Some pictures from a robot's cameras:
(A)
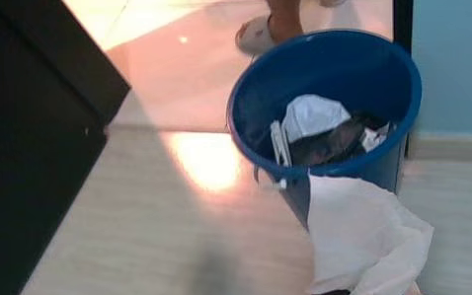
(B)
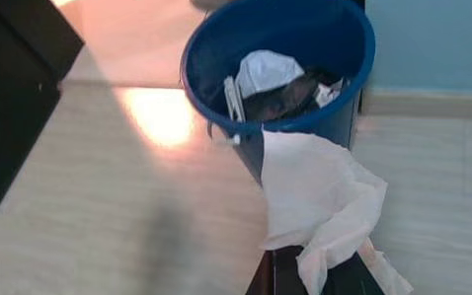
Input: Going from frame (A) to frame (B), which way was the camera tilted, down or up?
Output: down
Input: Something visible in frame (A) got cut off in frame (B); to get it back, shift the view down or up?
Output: up
